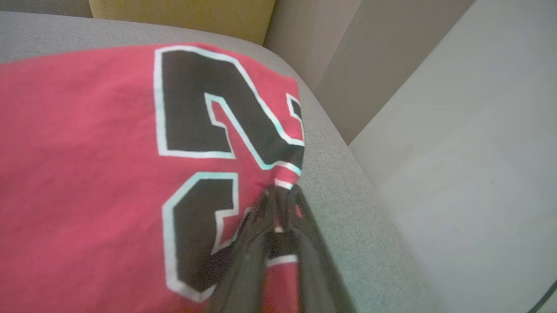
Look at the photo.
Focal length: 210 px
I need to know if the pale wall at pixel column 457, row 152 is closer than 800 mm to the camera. yes
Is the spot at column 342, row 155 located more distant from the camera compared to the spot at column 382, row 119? no
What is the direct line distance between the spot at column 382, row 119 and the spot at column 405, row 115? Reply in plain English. A straight line from the spot at column 382, row 119 to the spot at column 405, row 115 would be 55 mm long.
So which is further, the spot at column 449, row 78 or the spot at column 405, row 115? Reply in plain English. Of the two, the spot at column 449, row 78 and the spot at column 405, row 115, the farther is the spot at column 405, row 115.
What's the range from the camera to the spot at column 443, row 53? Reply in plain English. Relative to the camera, the spot at column 443, row 53 sits at a depth of 383 mm.
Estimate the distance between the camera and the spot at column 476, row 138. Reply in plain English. The estimated depth of the spot at column 476, row 138 from the camera is 335 mm.
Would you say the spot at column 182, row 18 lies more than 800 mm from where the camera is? no
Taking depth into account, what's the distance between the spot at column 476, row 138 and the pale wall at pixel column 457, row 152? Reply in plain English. The 3D distance between the spot at column 476, row 138 and the pale wall at pixel column 457, row 152 comes to 34 mm.
